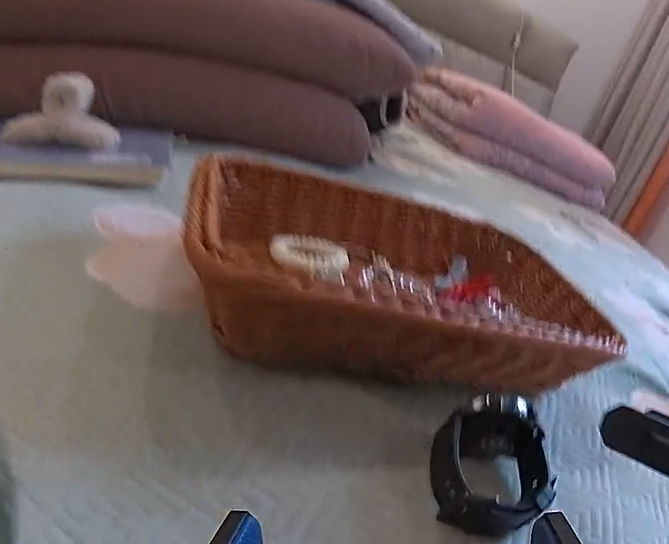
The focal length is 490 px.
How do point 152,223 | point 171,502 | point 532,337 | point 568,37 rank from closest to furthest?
point 171,502, point 532,337, point 152,223, point 568,37

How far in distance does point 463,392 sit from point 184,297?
18.3cm

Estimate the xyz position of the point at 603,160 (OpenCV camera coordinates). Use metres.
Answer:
(0.856, -0.413, 1.434)

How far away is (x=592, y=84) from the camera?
82.16 inches

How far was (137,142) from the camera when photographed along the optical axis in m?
0.511

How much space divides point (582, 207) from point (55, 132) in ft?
5.046

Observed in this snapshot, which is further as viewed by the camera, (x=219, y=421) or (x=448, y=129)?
(x=448, y=129)

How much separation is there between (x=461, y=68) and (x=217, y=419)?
6.152 ft

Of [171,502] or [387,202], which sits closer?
[171,502]

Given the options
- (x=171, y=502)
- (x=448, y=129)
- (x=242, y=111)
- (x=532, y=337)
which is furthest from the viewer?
(x=448, y=129)

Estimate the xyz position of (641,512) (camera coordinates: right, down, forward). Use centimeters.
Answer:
(19.1, 14.2, 23.5)

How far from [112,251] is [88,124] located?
217mm

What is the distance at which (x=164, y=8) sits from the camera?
1.709 ft

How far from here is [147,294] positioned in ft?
0.929

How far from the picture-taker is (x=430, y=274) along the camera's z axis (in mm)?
415

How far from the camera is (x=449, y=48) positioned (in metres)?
1.732

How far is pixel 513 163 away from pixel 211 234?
130.9cm

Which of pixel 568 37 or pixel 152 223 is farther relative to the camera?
pixel 568 37

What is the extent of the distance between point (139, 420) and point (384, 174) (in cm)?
63.6

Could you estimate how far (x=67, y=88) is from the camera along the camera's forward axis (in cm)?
42.1

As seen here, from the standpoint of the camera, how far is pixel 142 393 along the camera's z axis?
214mm

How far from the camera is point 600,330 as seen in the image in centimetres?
31.9

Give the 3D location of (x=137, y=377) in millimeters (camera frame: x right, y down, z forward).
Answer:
(-96, 46, 222)
